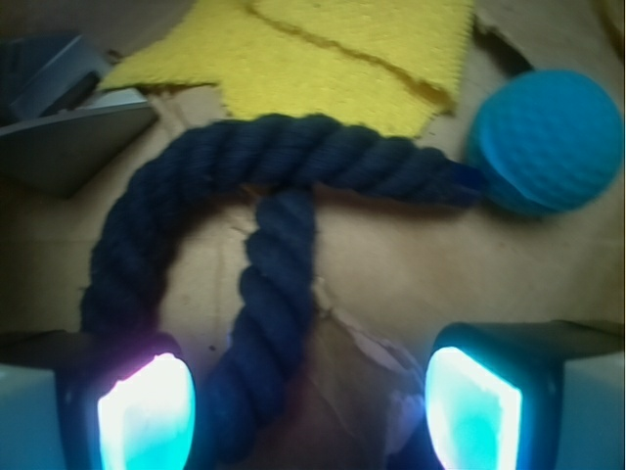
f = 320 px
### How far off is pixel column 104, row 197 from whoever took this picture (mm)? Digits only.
107

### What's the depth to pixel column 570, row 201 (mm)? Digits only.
80

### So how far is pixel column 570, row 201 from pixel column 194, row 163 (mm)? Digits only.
100

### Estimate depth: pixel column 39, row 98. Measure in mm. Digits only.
99

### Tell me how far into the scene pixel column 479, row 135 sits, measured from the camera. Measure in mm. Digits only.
90

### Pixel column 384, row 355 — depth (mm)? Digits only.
77

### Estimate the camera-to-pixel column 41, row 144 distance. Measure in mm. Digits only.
78

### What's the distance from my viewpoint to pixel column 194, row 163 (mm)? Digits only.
83

